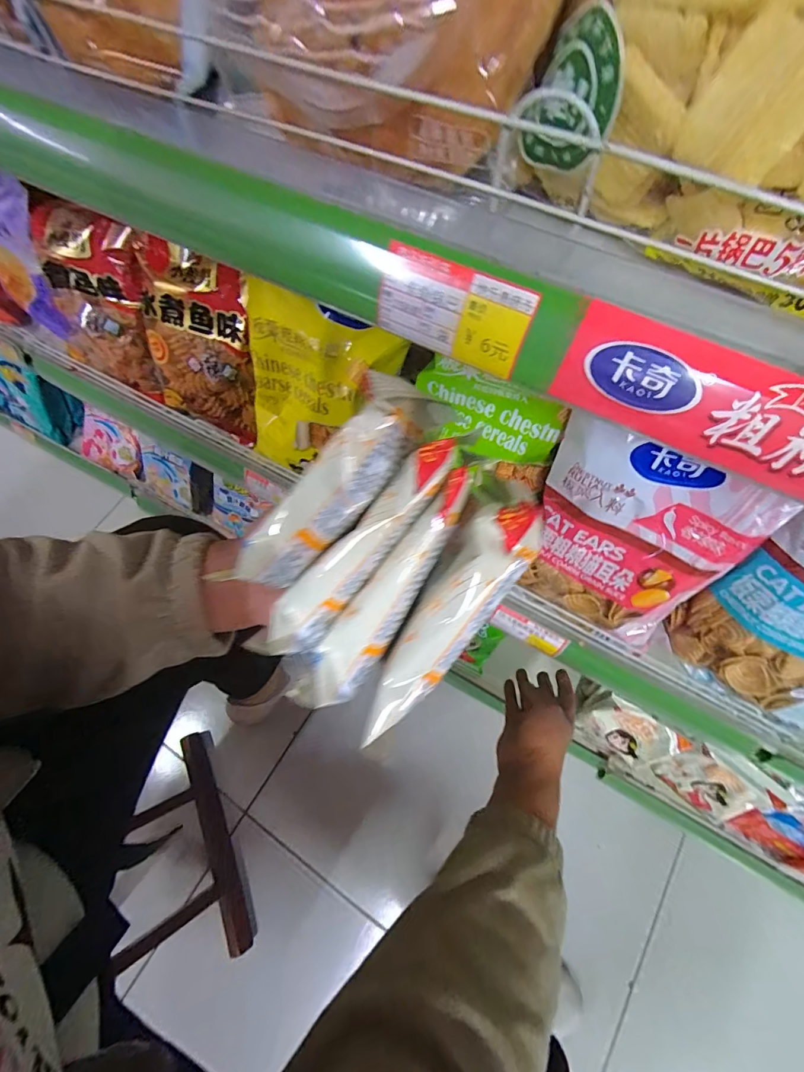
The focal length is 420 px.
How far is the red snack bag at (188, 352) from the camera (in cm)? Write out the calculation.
Endpoints: (137, 234), (252, 444)
Real size: about 23.2 cm
Size in the image = sqrt((252 - 137)^2 + (444 - 234)^2) = 239 px
Depth = focal length * real size / size in the image = 420 * 23.2 / 239 = 40.8 cm
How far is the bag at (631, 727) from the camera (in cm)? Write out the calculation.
Endpoints: (576, 692), (674, 752)
Real size: about 15.2 cm
Size in the image = sqrt((674 - 576)^2 + (752 - 692)^2) = 115 px
Depth = focal length * real size / size in the image = 420 * 15.2 / 115 = 55.5 cm
